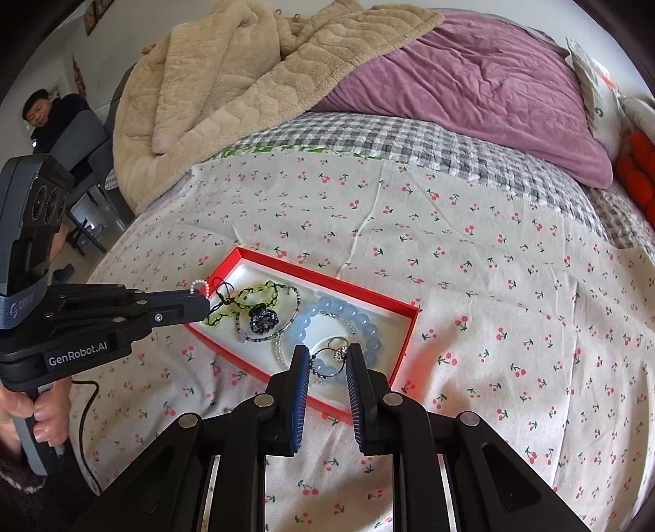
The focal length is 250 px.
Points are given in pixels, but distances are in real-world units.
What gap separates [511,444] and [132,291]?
30.3 centimetres

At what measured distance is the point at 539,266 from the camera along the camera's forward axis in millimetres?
214

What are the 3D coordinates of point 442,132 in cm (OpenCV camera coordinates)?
(22.0, -30.0, 38.4)

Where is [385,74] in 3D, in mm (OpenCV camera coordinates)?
(125, -471, 397)

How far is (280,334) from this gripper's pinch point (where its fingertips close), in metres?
0.074

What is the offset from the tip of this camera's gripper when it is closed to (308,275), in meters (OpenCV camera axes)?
(-0.018, -0.047, 0.079)

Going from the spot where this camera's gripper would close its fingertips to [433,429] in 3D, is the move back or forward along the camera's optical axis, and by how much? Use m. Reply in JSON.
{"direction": "back", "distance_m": 0.063}

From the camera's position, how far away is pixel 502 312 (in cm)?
20.9

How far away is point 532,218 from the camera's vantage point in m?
0.250

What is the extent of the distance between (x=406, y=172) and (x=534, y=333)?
25.5 cm

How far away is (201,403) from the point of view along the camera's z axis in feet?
0.651

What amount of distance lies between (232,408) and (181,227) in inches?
11.71

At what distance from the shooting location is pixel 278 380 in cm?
8.8

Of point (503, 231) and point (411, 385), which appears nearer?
point (411, 385)

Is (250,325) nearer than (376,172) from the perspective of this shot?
Yes

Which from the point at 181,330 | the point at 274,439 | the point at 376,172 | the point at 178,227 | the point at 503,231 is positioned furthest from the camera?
the point at 178,227

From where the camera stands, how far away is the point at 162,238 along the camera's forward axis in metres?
0.351

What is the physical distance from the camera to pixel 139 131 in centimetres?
51.7

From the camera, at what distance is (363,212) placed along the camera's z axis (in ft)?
1.031

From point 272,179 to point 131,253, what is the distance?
292 millimetres

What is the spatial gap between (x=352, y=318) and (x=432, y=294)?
0.294 feet

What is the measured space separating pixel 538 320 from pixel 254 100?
0.684 meters

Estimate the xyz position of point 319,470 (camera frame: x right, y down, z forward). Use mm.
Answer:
(-8, 144, 162)

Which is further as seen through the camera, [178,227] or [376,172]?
[178,227]

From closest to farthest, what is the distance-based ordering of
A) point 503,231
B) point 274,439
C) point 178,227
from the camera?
point 274,439 → point 503,231 → point 178,227

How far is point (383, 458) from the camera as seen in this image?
0.159m

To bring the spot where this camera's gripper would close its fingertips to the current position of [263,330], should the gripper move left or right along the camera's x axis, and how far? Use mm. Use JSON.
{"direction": "left", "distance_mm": 53}
